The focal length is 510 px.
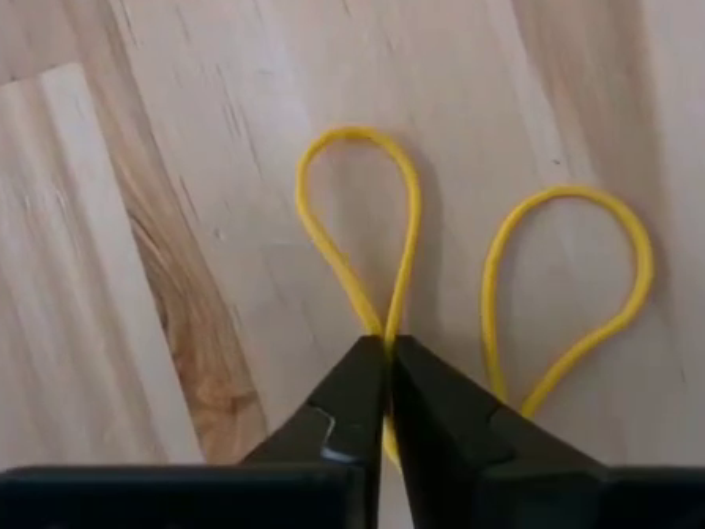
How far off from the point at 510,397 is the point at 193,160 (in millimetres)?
81

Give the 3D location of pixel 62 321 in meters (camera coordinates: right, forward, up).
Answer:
(-0.060, 0.104, -0.012)

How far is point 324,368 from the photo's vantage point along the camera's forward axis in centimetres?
10.4

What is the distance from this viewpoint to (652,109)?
0.336 feet

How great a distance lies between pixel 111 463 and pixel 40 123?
0.234ft

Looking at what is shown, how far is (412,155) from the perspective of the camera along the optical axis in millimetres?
103

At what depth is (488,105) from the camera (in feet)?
0.336

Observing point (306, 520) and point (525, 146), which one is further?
point (525, 146)

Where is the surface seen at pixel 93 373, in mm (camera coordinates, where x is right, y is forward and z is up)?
(-54, 104, -23)

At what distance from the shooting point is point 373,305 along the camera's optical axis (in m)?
0.104

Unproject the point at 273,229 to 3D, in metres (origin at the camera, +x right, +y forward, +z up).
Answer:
(-0.016, 0.103, 0.007)

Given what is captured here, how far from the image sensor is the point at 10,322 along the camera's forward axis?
10.4 cm

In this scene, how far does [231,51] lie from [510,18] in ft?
0.183

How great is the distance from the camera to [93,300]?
10.4cm

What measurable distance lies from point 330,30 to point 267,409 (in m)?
0.077

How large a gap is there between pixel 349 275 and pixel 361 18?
51 millimetres

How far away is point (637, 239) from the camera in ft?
0.339

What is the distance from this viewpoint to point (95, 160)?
103 mm

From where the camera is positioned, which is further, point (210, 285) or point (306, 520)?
point (210, 285)

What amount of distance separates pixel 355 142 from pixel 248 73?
0.083ft
